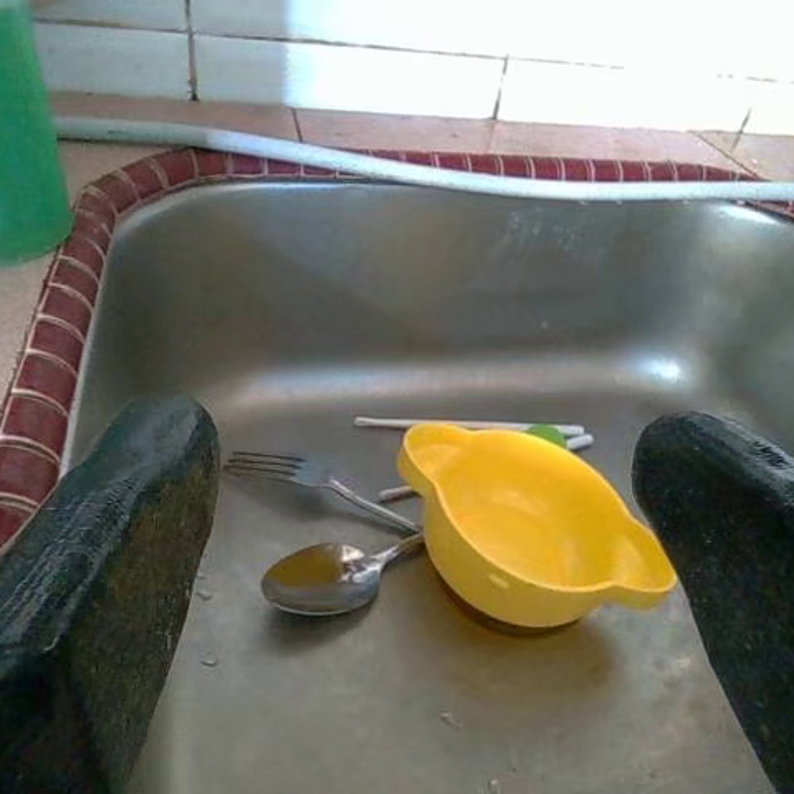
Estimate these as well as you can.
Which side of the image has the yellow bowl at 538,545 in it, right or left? right
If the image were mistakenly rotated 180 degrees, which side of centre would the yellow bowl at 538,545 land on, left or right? left
